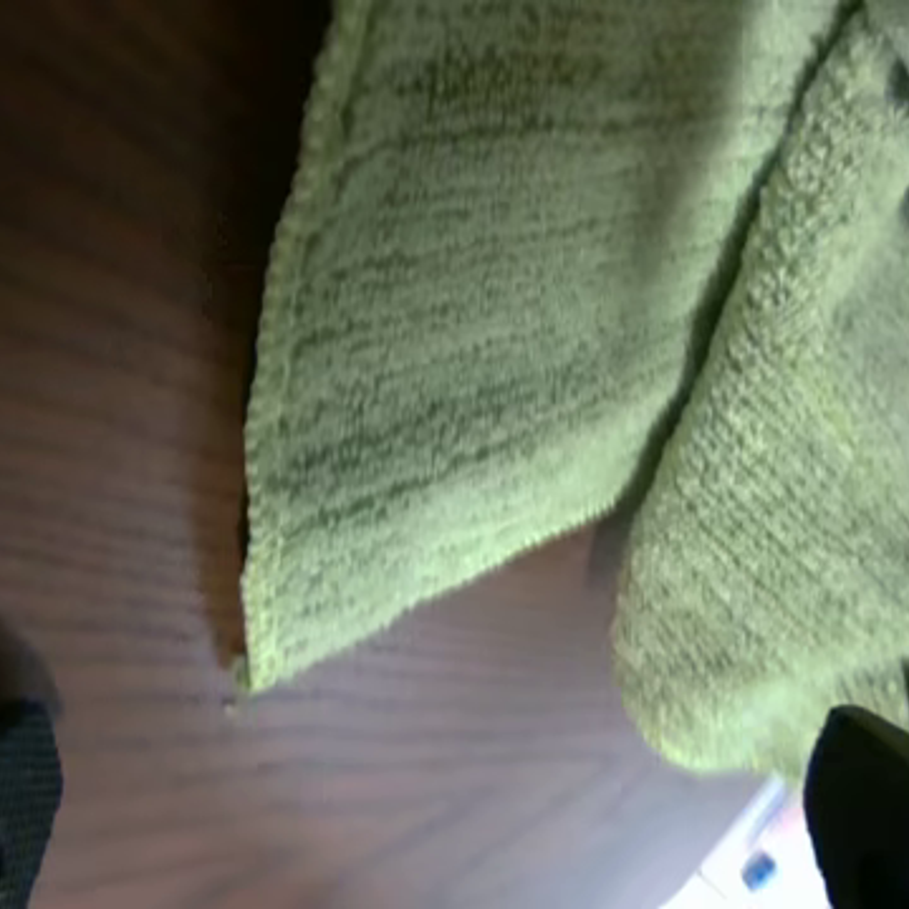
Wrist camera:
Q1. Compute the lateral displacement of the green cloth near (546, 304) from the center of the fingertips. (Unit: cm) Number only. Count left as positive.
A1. -1.9

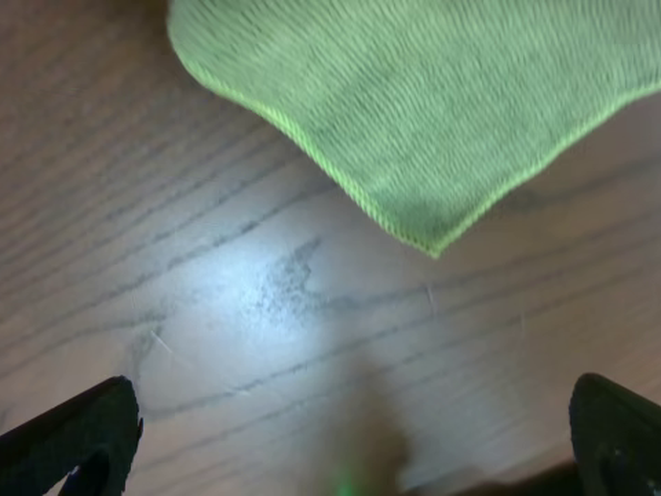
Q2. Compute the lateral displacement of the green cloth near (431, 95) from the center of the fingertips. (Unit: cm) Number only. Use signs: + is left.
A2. -2.7

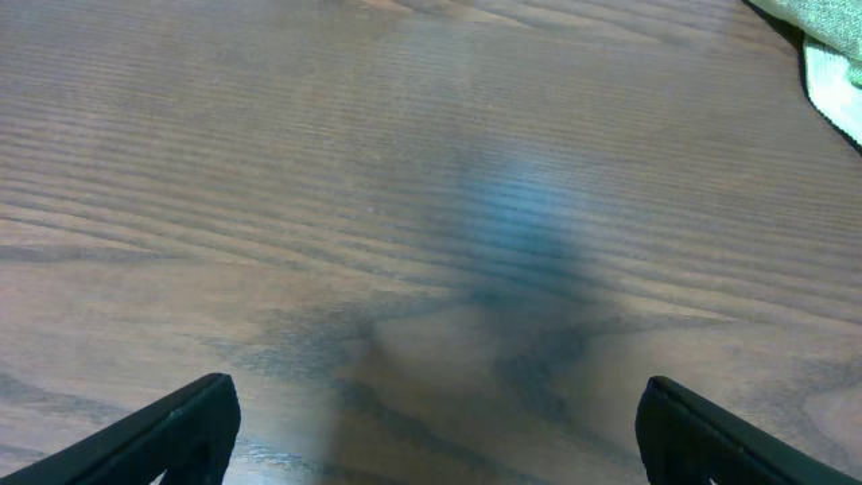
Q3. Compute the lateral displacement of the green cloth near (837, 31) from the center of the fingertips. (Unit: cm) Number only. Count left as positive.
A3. -24.2

